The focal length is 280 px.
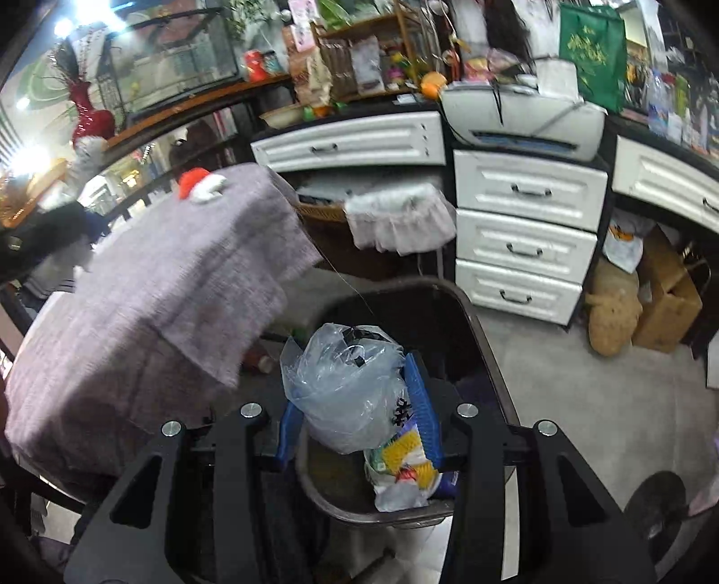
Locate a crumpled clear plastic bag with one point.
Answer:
[346, 387]

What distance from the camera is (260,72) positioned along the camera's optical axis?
0.896 m

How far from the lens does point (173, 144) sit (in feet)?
4.015

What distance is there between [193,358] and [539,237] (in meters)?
0.813

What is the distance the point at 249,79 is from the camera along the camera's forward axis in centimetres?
91.4

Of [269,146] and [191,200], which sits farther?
[269,146]

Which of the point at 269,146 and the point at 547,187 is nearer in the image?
the point at 547,187

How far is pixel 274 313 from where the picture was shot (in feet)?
0.921

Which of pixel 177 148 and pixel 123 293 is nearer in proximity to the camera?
pixel 123 293

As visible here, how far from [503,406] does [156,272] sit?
1.178ft

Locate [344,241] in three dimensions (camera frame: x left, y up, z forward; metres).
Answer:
(0.069, 0.214, 1.159)

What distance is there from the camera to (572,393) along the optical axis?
63.8 cm

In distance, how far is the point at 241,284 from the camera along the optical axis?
255 mm

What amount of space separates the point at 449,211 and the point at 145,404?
0.816 m

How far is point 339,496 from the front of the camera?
250mm

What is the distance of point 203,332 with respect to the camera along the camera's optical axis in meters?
0.210

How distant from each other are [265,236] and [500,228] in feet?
2.160

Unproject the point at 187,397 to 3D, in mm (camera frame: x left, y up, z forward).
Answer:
(158, -96, 203)
